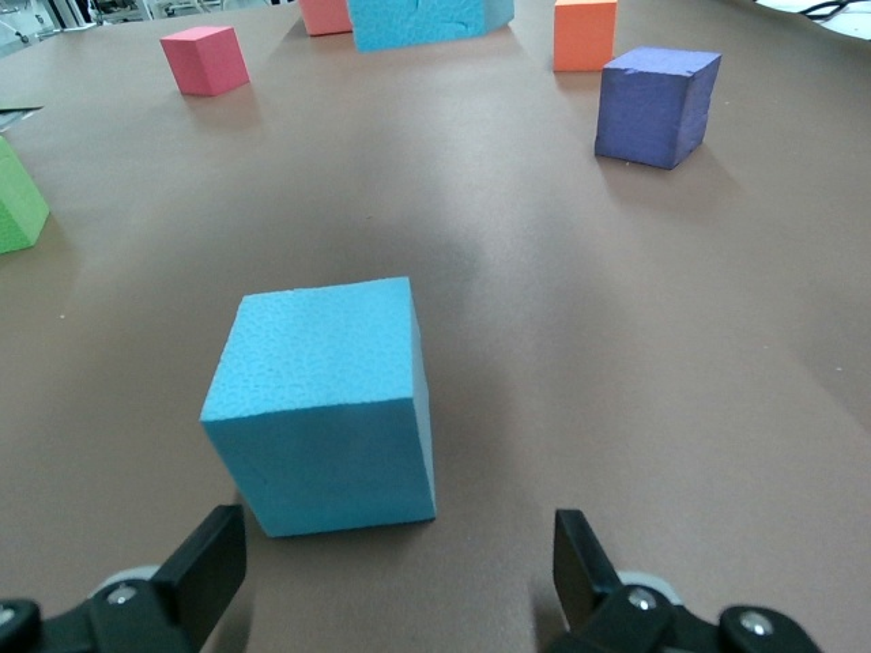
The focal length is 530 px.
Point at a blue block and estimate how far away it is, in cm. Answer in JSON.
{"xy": [316, 415], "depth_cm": 14.8}
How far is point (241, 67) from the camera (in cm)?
63.1
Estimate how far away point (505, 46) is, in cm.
65.6
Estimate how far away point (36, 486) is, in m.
0.211
